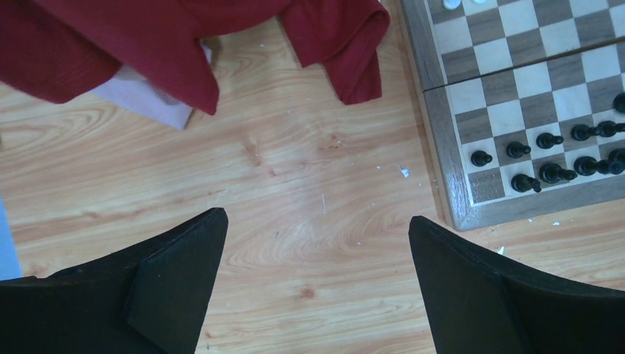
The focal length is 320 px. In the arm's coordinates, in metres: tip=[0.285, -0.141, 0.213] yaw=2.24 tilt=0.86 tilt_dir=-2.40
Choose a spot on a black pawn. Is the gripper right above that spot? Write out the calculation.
Black pawn: at (517, 149)
Going straight down, the gripper lands at: (335, 194)
Error right in the image ≈ 0.171 m
Error up in the image ≈ 0.047 m
Image right, in the arm's axes = (cos(yaw), sin(yaw)) = (cos(2.24), sin(2.24)) = (-0.620, 0.784)
Image up, in the arm's axes = (-sin(yaw), cos(yaw)) = (-0.784, -0.620)
Move = error right × image right + error up × image up = 0.171 × (-0.620, 0.784) + 0.047 × (-0.784, -0.620) = (-0.143, 0.105) m
New position = tip + move = (0.285, -0.141) + (-0.143, 0.105) = (0.142, -0.036) m
Length of the move = √((-0.143)² + 0.105²) = 0.177 m
Lined up (within 0.02 m)? 0.177 ≥ 0.02, so no
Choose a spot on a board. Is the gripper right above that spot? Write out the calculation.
Board: at (474, 40)
Going straight down, the gripper lands at: (335, 194)
Error right in the image ≈ 0.132 m
Error up in the image ≈ 0.151 m
Image right, in the arm's axes = (cos(yaw), sin(yaw)) = (cos(2.24), sin(2.24)) = (-0.620, 0.784)
Image up, in the arm's axes = (-sin(yaw), cos(yaw)) = (-0.784, -0.620)
Move = error right × image right + error up × image up = 0.132 × (-0.620, 0.784) + 0.151 × (-0.784, -0.620) = (-0.200, 0.010) m
New position = tip + move = (0.285, -0.141) + (-0.200, 0.010) = (0.085, -0.131) m
Length of the move = √((-0.200)² + 0.010²) = 0.200 m
Lined up (within 0.02 m)? 0.200 ≥ 0.02, so no
